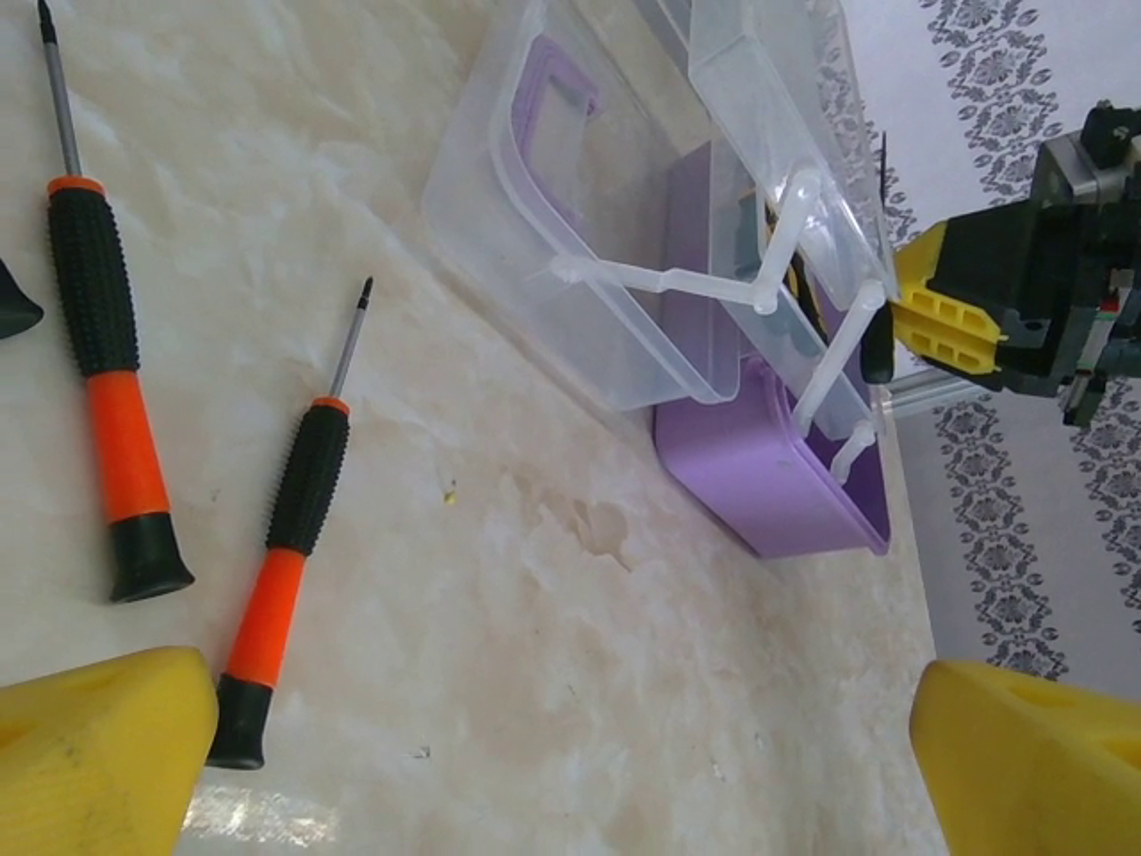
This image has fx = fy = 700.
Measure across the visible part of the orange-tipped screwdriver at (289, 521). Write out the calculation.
True size ≈ 1.2 cm
Opposite edges: (271, 517), (319, 529)
Size in pixels = √((319 - 271)² + (529 - 517)²) = 49 px
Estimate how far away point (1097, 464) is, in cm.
76.3
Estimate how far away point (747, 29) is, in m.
0.191
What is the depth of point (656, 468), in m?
0.353
